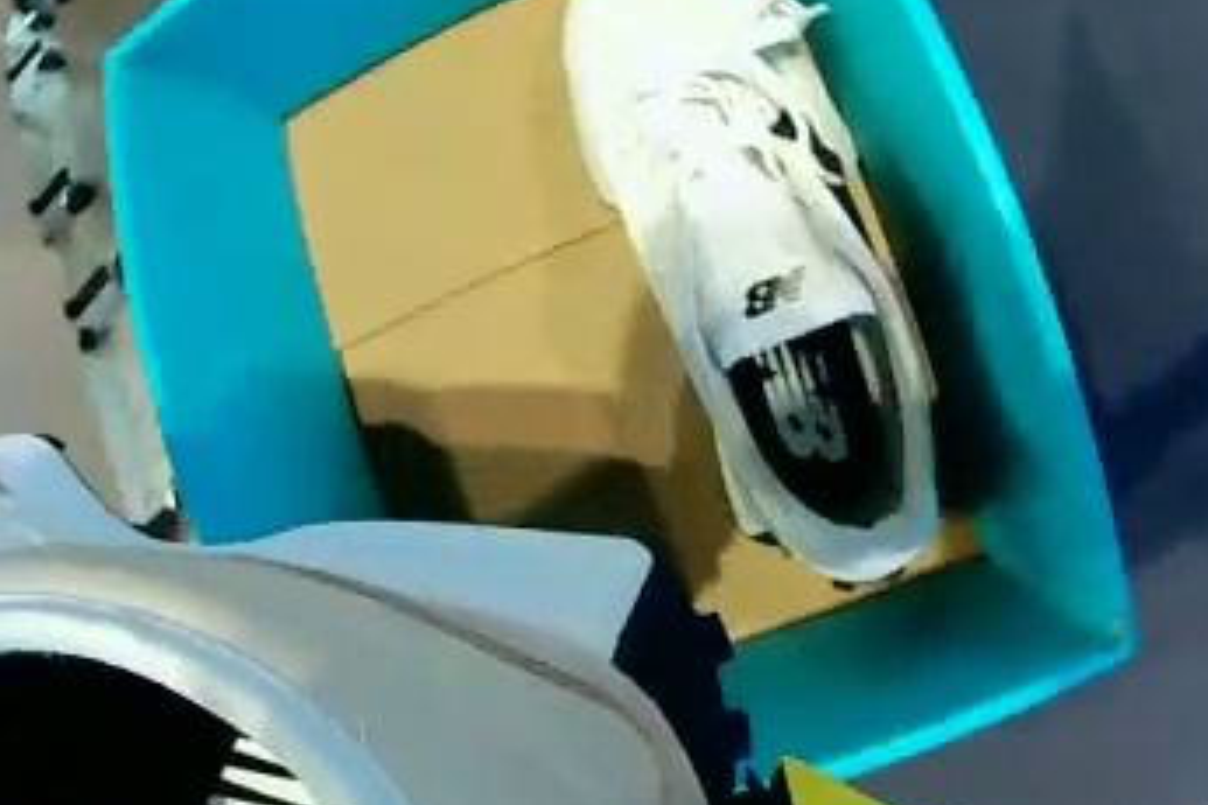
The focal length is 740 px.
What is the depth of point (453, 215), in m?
0.337
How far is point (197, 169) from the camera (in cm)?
25.5
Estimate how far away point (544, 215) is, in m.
0.335
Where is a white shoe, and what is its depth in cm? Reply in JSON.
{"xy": [716, 145], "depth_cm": 24.4}
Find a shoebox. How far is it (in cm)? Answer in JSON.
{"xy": [390, 306], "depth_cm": 34.4}
